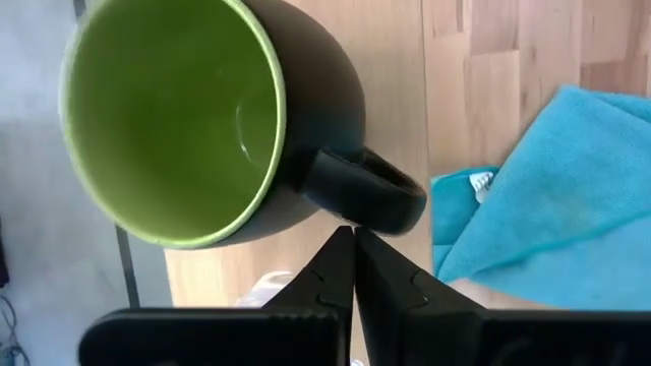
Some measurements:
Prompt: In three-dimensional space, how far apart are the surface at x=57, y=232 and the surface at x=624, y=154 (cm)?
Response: 217.8 cm

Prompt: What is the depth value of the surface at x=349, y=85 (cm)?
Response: 12.6 cm

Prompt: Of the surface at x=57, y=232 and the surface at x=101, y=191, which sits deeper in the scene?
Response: the surface at x=57, y=232

